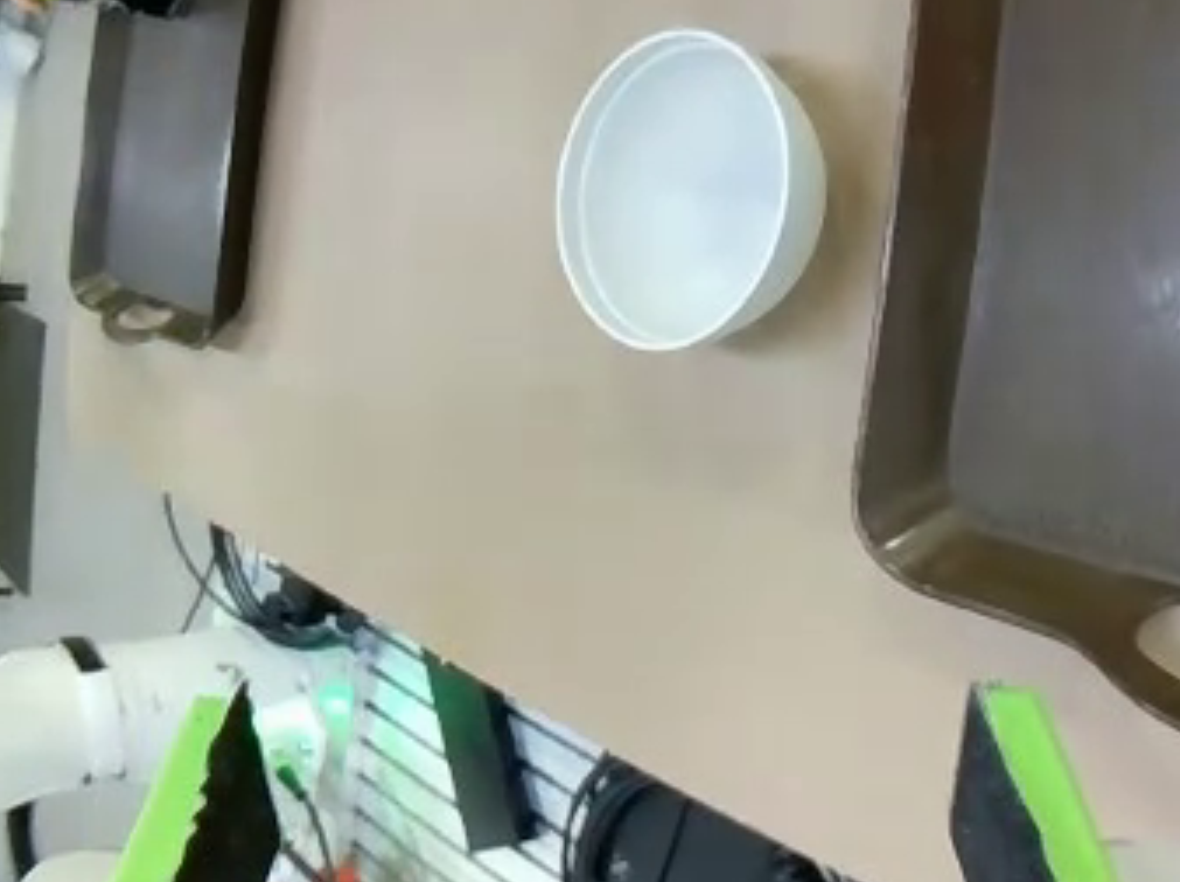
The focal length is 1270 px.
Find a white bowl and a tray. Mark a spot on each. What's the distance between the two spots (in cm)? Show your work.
White bowl: pixel (691, 197), depth ~ 48.7 cm
Tray: pixel (176, 85), depth ~ 83.2 cm
Offset in the image plane ~ 35.0 cm
Depth offset = 83.2 - 48.7 = 34.5 cm
Distance = sqrt(offset in the image plane**2 + depth offset**2) = sqrt(35.0**2 + 34.5**2) = 49.1 cm
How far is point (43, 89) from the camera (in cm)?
403.0
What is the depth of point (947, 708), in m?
0.403
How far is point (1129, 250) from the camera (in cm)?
35.6
